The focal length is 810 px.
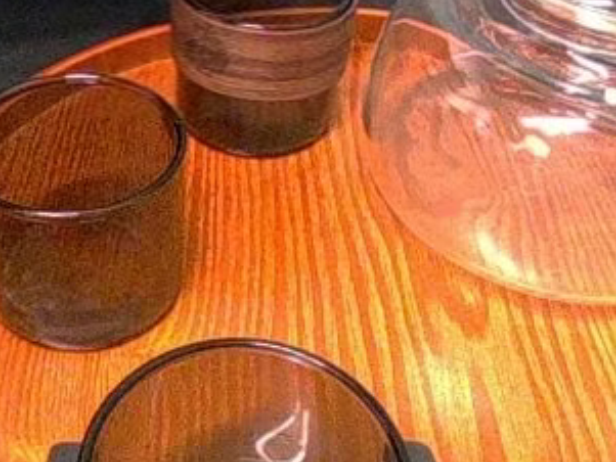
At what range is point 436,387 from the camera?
0.25 metres

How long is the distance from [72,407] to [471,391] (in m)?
0.12

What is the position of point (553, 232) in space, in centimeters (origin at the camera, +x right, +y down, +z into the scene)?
(7.6, 0.0, 26.2)

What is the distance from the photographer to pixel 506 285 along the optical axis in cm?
28.2

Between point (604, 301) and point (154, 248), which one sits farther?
point (604, 301)

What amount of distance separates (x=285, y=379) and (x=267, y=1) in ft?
0.68

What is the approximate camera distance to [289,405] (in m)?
0.19

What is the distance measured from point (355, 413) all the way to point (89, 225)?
0.287ft

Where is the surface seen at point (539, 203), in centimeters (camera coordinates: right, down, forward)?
(7.1, -0.9, 25.9)

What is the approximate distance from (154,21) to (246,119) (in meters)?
0.12

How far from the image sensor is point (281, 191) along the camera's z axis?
1.014ft

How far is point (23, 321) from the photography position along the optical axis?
0.24m

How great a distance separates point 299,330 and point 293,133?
0.09m

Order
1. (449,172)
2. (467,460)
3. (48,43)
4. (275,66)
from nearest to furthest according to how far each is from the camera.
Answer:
(467,460), (449,172), (275,66), (48,43)

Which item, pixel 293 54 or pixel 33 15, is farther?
pixel 33 15

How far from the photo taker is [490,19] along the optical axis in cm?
26.1

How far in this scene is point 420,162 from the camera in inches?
10.87

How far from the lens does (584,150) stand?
249 mm

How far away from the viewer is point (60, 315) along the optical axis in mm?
235

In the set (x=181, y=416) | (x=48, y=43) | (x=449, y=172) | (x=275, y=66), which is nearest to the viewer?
(x=181, y=416)

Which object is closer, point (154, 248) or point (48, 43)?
point (154, 248)

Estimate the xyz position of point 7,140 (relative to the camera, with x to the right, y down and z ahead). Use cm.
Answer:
(-9.5, -2.9, 24.6)

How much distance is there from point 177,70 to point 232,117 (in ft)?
0.11
